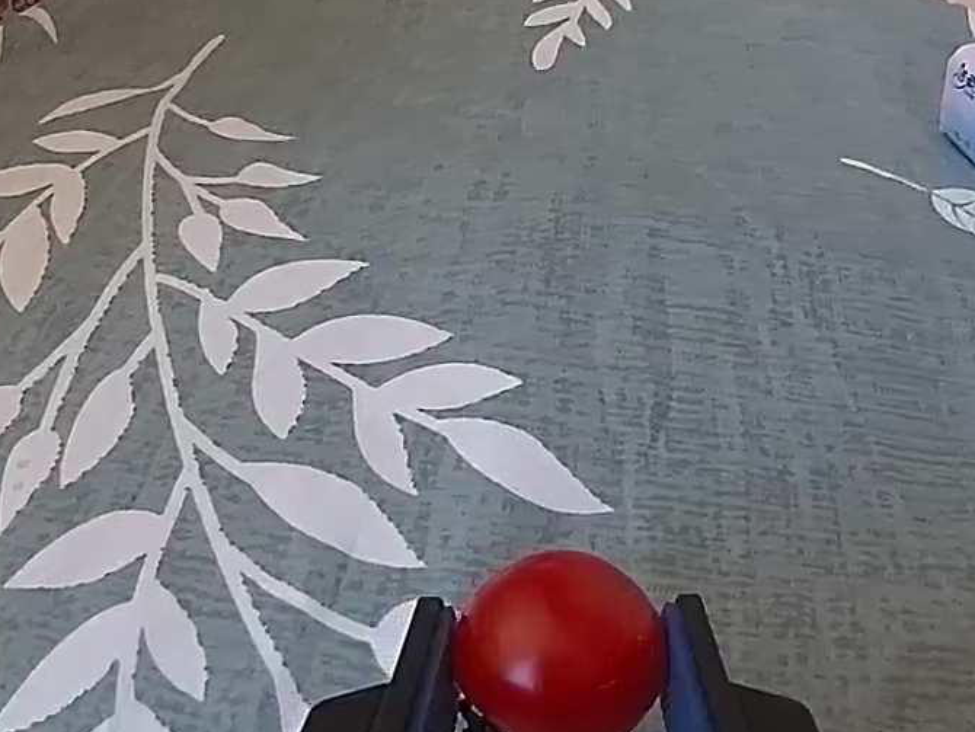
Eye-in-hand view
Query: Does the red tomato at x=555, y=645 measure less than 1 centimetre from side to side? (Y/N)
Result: N
